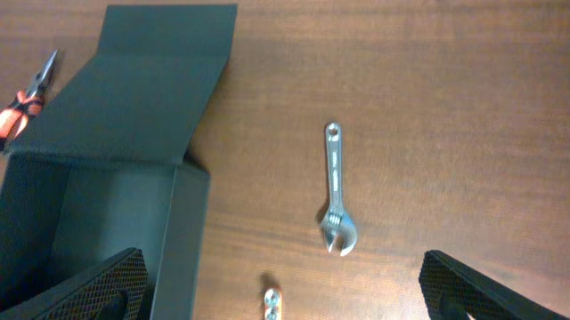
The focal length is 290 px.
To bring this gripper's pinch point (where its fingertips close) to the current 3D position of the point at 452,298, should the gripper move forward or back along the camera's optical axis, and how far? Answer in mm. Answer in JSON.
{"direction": "back", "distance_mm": 17}

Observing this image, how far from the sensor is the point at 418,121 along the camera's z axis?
34.0 cm

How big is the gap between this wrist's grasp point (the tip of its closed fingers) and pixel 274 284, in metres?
0.252

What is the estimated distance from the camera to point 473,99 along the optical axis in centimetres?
33.7

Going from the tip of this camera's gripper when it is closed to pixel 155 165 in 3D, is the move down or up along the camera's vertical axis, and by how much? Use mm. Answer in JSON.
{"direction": "up", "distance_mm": 28}

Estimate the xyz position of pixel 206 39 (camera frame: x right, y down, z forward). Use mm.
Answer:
(-105, -166, 398)

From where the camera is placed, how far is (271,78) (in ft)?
1.228

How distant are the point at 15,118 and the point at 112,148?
22.4cm

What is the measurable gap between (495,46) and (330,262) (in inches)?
12.80

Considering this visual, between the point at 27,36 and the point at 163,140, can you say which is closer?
the point at 163,140

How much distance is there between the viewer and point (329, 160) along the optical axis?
0.339 meters

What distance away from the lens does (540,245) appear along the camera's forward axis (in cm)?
29.8

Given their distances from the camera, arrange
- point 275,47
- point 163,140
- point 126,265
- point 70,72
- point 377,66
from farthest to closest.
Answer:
point 70,72, point 275,47, point 377,66, point 163,140, point 126,265

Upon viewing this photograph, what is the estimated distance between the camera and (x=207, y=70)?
1.218 ft

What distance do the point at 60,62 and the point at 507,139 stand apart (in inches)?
23.74

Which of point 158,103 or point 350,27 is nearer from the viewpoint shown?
point 158,103

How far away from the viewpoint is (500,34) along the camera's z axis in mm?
349

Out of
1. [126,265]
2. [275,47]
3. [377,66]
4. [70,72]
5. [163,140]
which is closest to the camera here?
[126,265]

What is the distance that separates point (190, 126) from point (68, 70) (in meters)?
0.259

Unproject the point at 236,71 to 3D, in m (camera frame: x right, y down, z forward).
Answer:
(-0.061, -0.116, 0.383)

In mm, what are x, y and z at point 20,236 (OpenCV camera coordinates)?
(-298, 89, 325)

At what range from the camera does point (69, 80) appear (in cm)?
41.4

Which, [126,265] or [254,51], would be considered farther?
[254,51]

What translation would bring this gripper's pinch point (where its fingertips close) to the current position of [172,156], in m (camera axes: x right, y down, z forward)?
(-0.108, -0.038, 0.188)

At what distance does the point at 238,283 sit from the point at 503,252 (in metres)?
0.287

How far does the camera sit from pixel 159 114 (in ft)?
1.066

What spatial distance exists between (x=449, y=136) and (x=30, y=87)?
55.6cm
